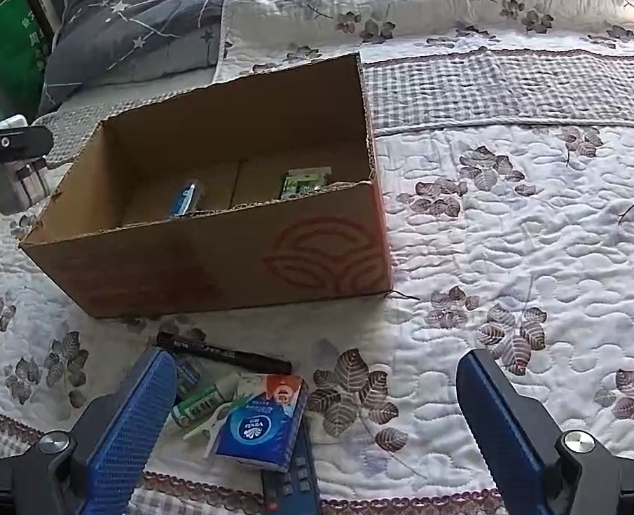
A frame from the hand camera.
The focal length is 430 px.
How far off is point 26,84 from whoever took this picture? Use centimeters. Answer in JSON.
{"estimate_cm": 99.8}
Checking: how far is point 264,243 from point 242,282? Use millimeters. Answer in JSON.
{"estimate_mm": 57}
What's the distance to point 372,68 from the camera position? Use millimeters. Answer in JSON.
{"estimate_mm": 600}
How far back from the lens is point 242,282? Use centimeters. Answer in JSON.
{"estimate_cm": 35.8}
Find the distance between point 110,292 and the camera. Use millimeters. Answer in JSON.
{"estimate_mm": 378}
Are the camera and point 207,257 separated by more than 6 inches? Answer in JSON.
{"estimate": true}
